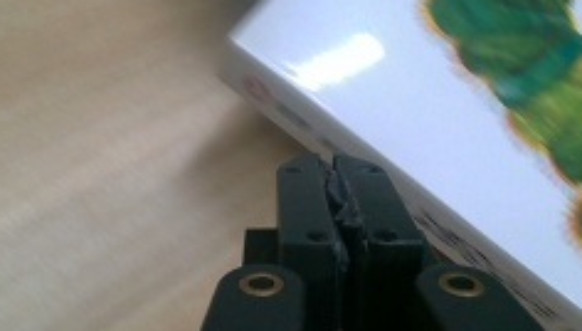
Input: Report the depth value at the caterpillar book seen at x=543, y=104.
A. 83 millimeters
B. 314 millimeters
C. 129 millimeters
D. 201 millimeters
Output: C. 129 millimeters
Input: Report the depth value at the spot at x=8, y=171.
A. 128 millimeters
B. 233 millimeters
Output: A. 128 millimeters
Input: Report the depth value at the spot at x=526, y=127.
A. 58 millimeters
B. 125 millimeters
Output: B. 125 millimeters
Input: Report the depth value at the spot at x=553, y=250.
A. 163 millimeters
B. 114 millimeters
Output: B. 114 millimeters
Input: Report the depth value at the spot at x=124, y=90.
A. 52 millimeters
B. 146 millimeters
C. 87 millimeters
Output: B. 146 millimeters
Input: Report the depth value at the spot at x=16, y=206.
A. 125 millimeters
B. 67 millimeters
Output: A. 125 millimeters
